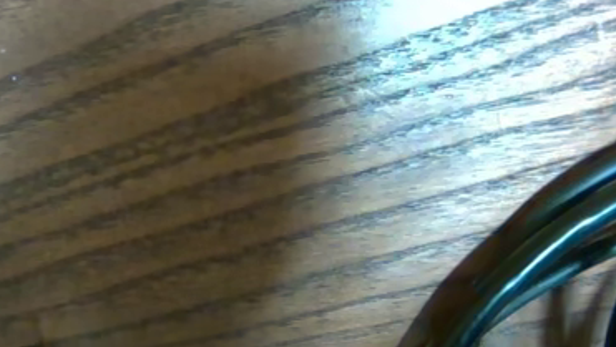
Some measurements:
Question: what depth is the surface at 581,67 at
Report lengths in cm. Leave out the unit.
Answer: 8.8

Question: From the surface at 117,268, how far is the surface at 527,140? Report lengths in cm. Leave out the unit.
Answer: 7.1

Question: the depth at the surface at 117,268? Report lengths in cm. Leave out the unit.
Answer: 8.9

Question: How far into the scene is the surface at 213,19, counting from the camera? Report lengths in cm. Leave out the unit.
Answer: 8.3

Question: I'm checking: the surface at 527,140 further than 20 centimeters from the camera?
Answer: No

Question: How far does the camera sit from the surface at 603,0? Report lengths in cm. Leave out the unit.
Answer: 8.6

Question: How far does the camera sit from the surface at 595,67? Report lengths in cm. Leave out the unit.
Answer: 8.8

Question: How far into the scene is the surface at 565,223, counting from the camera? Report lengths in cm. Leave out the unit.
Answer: 9.1

